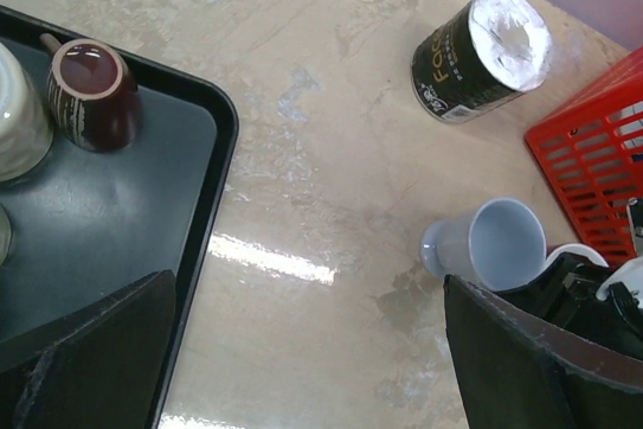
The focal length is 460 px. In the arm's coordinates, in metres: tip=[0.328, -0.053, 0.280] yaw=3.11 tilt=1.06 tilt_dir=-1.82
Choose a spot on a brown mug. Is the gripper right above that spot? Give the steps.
Brown mug: pixel (92, 89)
Going straight down, the gripper lands at: (207, 289)
Gap right in the image ~ -0.090 m
Gap up in the image ~ 0.127 m
Image right, in the arm's axes = (cos(yaw), sin(yaw)) = (cos(3.11), sin(3.11)) = (-1.000, 0.032)
Image up, in the arm's axes = (-sin(yaw), cos(yaw)) = (-0.032, -1.000)
Move = gap right * image right + gap up * image up = -0.090 * (-1.000, 0.032) + 0.127 * (-0.032, -1.000) = (0.086, -0.130) m
Goal = tip + move = (0.328, -0.053) + (0.086, -0.130) = (0.414, -0.183) m
Length of the move = sqrt(0.086**2 + (-0.130)**2) = 0.156 m
Lined up (within 0.02 m)? 0.156 >= 0.02, so no
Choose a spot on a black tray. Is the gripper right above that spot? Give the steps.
Black tray: pixel (101, 222)
Going straight down, the gripper lands at: (207, 289)
Gap right in the image ~ -0.087 m
Gap up in the image ~ 0.052 m
Image right, in the arm's axes = (cos(yaw), sin(yaw)) = (cos(3.11), sin(3.11)) = (-1.000, 0.032)
Image up, in the arm's axes = (-sin(yaw), cos(yaw)) = (-0.032, -1.000)
Move = gap right * image right + gap up * image up = -0.087 * (-1.000, 0.032) + 0.052 * (-0.032, -1.000) = (0.085, -0.055) m
Goal = tip + move = (0.328, -0.053) + (0.085, -0.055) = (0.413, -0.108) m
Length of the move = sqrt(0.085**2 + (-0.055)**2) = 0.101 m
Lined up (within 0.02 m)? 0.101 >= 0.02, so no
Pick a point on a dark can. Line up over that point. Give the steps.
Dark can: pixel (484, 57)
Going straight down, the gripper lands at: (207, 289)
Gap right in the image ~ 0.216 m
Gap up in the image ~ 0.202 m
Image right, in the arm's axes = (cos(yaw), sin(yaw)) = (cos(3.11), sin(3.11)) = (-1.000, 0.032)
Image up, in the arm's axes = (-sin(yaw), cos(yaw)) = (-0.032, -1.000)
Move = gap right * image right + gap up * image up = 0.216 * (-1.000, 0.032) + 0.202 * (-0.032, -1.000) = (-0.222, -0.195) m
Goal = tip + move = (0.328, -0.053) + (-0.222, -0.195) = (0.106, -0.248) m
Length of the move = sqrt((-0.222)**2 + (-0.195)**2) = 0.295 m
Lined up before the move (within 0.02 m)? 0.295 >= 0.02, so no
